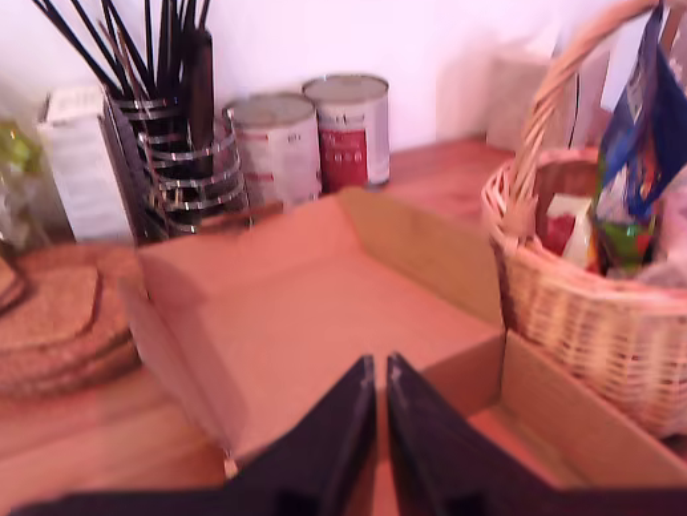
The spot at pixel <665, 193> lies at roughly 0.42 m from the camera.
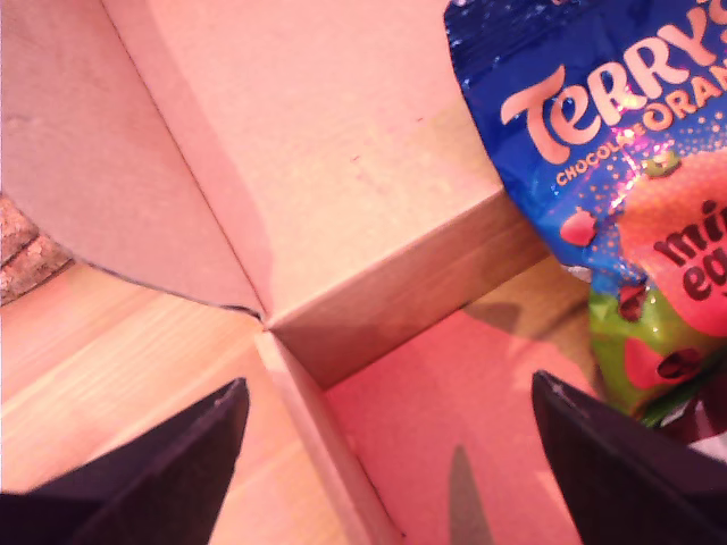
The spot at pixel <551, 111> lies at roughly 0.16 m from the camera.
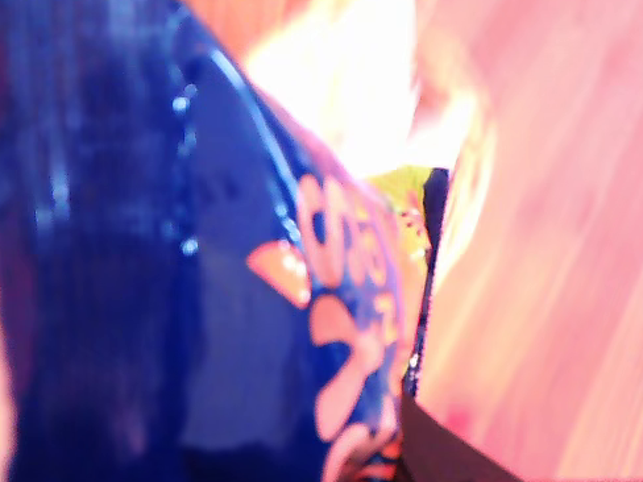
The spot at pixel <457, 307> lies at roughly 0.39 m from the camera.
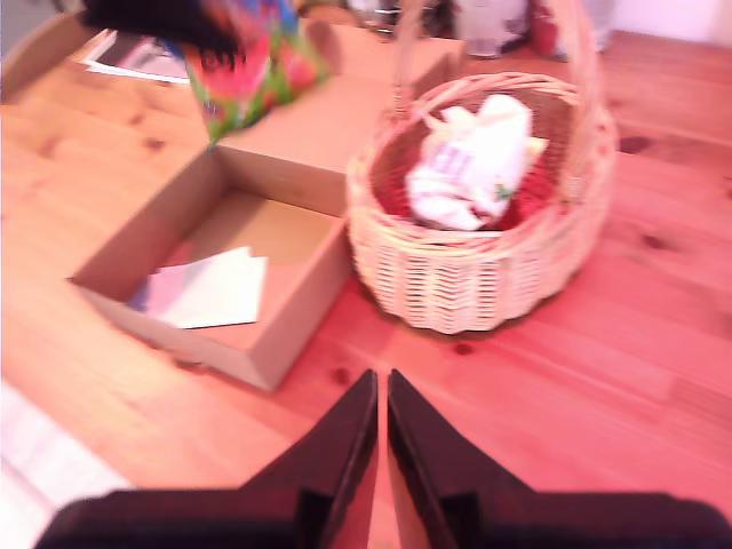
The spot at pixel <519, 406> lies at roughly 0.39 m from the camera.
